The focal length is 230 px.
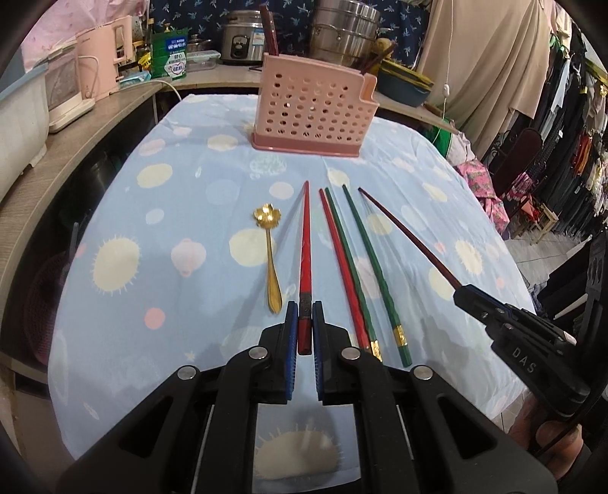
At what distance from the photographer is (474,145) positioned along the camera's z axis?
39.97 inches

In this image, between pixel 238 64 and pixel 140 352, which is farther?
pixel 238 64

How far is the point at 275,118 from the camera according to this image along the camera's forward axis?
294 mm

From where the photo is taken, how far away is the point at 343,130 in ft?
1.092

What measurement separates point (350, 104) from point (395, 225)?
188 mm

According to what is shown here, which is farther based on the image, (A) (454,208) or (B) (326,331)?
(A) (454,208)

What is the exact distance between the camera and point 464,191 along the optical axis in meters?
0.417

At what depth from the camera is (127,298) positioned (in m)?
0.161

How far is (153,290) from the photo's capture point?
172 mm

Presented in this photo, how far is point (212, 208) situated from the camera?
240mm

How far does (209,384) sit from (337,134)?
0.359 metres

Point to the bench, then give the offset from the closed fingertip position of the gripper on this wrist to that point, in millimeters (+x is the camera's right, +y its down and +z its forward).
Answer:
[159,289], offset (-127, 3, 44)

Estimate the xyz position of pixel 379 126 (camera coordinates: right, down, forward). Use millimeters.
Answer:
(193, -308, 522)

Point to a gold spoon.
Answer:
(270, 262)

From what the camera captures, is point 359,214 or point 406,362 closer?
point 406,362

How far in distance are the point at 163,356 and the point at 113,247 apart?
0.422 ft

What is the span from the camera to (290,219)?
255 mm

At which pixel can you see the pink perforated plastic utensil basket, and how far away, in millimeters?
(313, 110), 294 millimeters

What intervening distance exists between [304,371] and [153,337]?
125 mm

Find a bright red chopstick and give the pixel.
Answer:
(304,243)

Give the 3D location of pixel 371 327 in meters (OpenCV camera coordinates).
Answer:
(0.059, 0.072, 0.191)
